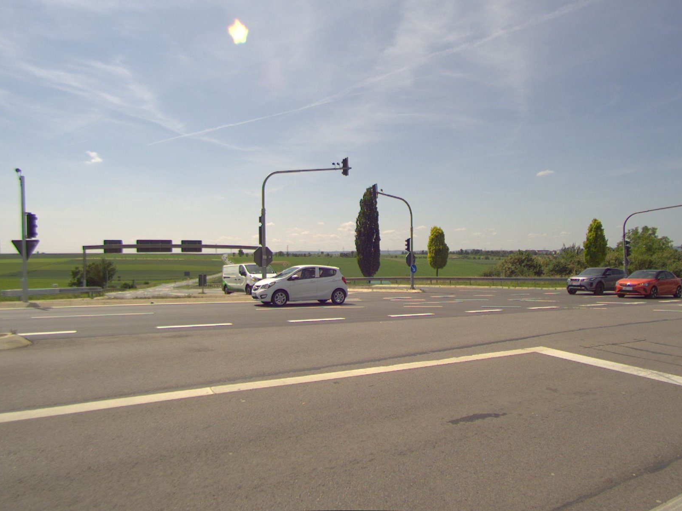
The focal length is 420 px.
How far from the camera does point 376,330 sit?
8.60 meters

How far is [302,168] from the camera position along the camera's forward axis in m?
20.3

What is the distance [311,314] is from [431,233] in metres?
33.7

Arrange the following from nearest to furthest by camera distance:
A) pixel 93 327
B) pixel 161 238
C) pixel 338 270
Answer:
pixel 93 327 < pixel 338 270 < pixel 161 238

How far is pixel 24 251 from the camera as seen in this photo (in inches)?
589

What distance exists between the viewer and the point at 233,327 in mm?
8682

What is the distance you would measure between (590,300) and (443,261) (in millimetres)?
27156

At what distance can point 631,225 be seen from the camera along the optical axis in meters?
65.2

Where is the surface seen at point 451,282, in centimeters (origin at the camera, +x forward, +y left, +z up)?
(3758, -996, -232)

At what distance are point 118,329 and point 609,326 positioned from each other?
10.6 meters

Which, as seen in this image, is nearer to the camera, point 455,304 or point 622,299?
point 455,304

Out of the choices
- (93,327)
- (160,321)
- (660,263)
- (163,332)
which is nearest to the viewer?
(163,332)

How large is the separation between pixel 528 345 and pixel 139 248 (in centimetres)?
6310

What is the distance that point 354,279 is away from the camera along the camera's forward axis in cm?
1663

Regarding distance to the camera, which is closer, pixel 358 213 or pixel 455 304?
pixel 455 304

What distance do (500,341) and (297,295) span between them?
9058 millimetres

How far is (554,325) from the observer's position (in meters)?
9.49

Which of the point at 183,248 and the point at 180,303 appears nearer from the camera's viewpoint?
the point at 180,303

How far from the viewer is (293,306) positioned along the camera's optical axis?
1377cm

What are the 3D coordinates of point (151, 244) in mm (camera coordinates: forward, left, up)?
(61140, 27109, 1560)

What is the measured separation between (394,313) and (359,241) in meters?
38.7

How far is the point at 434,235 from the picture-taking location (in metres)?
43.3

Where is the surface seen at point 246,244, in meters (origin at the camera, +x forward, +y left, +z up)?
(68.52, 15.24, 1.77)
